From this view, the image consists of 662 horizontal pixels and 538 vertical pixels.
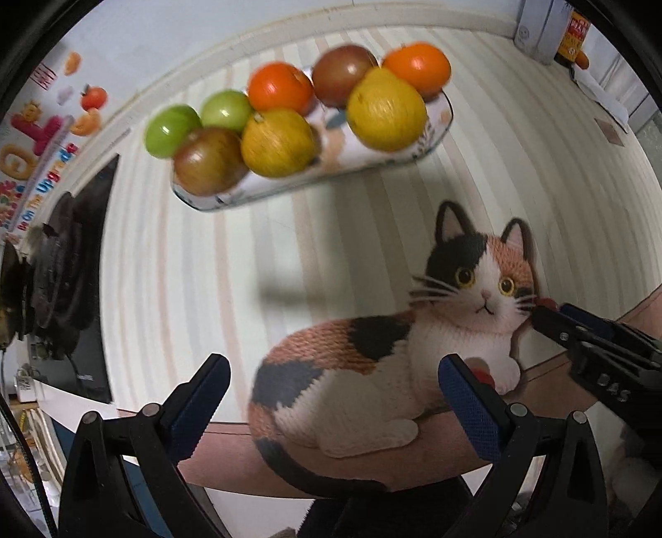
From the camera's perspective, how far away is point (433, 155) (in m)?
0.198

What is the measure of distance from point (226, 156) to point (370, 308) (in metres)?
0.165

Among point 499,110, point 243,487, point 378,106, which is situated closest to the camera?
point 378,106

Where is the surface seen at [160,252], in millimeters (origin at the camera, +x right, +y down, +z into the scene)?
(-182, -20, 229)

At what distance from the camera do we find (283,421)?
0.176 metres

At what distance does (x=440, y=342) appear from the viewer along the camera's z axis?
0.170m

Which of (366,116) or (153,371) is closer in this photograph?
(366,116)

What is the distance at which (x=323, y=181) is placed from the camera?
21.0 centimetres

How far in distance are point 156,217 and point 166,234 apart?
0.115ft

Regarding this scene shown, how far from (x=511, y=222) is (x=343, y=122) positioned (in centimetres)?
17.6

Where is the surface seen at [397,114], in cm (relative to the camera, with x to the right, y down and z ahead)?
(4.5, -10.7, 14.7)

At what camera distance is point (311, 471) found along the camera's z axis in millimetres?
163

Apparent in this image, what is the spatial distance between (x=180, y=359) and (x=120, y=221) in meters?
0.219

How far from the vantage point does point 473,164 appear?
19.1 cm

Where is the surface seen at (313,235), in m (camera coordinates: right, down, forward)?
(-0.014, -0.027, 0.201)

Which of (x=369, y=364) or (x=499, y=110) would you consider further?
(x=499, y=110)

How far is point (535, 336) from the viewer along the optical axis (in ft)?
0.507

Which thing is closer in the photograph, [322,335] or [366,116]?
[366,116]

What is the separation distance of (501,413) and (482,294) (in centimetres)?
13.1

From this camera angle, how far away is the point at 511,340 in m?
0.159

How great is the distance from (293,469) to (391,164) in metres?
0.277

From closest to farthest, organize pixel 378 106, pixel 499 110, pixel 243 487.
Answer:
pixel 378 106
pixel 243 487
pixel 499 110

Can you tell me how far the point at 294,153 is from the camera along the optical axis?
171mm
